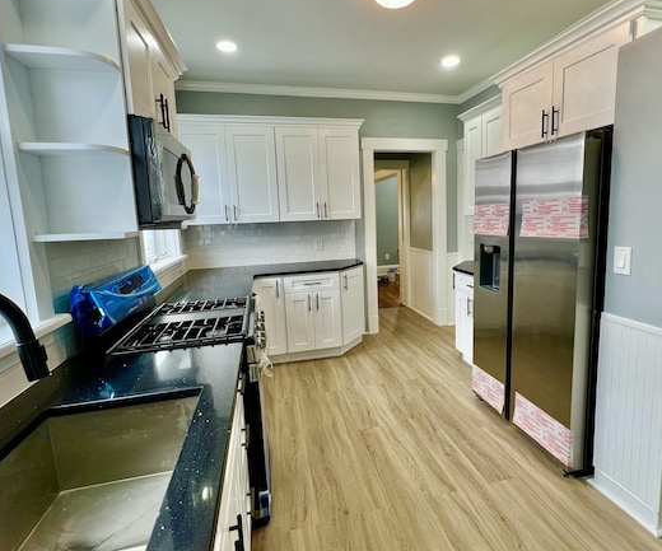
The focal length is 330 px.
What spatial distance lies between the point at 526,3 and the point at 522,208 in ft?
4.78

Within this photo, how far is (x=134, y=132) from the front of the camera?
1.24m

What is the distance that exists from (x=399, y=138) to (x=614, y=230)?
8.58 feet

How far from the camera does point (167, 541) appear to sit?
52 cm

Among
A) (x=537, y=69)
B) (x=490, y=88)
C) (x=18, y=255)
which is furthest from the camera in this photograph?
(x=490, y=88)

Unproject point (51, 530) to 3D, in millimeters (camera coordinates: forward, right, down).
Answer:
(796, -672, 606)

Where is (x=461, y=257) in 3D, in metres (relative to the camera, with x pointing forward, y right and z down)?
(4.06, 1.55, -0.23)

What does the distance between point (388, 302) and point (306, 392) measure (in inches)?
113

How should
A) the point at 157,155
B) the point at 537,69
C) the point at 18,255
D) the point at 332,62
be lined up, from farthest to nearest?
1. the point at 332,62
2. the point at 537,69
3. the point at 157,155
4. the point at 18,255

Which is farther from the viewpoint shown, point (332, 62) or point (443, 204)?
point (443, 204)

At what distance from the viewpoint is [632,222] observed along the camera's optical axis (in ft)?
4.85

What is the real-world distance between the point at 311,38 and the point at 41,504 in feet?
9.52

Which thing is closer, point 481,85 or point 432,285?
point 481,85

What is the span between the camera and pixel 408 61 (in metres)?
2.87

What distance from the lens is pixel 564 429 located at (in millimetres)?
1775

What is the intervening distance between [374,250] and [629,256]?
95.8 inches

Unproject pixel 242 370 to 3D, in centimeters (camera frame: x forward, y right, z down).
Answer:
(122, -33, 35)

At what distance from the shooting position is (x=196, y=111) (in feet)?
10.3

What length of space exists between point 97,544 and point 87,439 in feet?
0.88

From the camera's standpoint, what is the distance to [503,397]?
85.0 inches

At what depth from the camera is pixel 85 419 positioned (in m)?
0.92

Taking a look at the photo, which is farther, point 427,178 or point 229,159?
point 427,178

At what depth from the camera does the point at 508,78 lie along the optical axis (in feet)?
7.73
